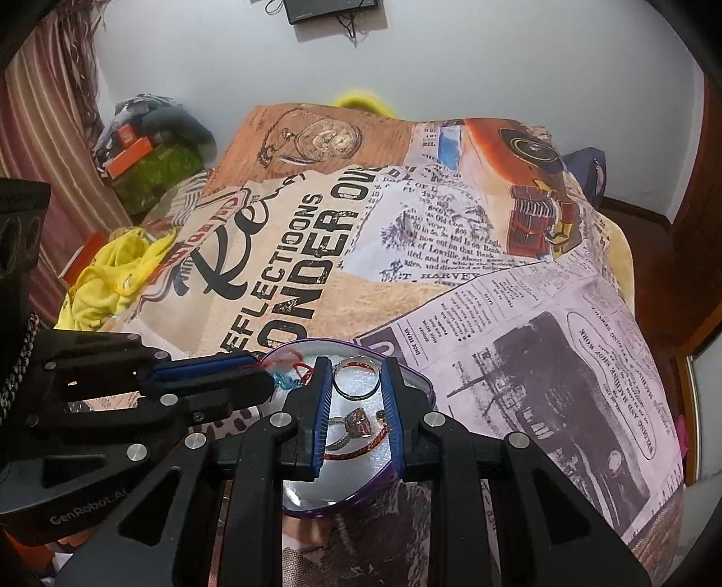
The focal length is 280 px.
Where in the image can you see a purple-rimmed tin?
(418,383)

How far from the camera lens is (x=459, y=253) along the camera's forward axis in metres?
0.243

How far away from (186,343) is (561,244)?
0.393m

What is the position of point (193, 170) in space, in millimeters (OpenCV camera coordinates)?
(-974, -788, 1382)

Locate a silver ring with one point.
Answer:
[357, 382]

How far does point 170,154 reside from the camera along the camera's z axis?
1189 mm

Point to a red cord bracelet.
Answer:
(362,450)

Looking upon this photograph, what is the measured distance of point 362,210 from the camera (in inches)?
10.87

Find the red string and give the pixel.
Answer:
(293,361)

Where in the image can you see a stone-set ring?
(357, 422)

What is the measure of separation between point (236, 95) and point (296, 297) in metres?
1.511

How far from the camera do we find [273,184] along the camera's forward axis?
42.8 cm

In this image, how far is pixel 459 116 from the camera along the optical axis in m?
1.023

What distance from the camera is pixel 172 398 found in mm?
83

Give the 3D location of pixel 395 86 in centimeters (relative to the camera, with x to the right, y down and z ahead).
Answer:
(20.0, -95.8, 98.5)

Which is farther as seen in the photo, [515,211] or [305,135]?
[305,135]

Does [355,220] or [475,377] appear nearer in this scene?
[475,377]

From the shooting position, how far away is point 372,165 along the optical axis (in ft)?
1.445

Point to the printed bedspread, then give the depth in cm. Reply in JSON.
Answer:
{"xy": [316, 253], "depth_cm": 25.7}

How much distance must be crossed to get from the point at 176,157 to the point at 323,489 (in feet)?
5.801

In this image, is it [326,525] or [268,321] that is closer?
[326,525]

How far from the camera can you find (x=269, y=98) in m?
1.122

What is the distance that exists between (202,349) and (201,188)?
2.969 feet
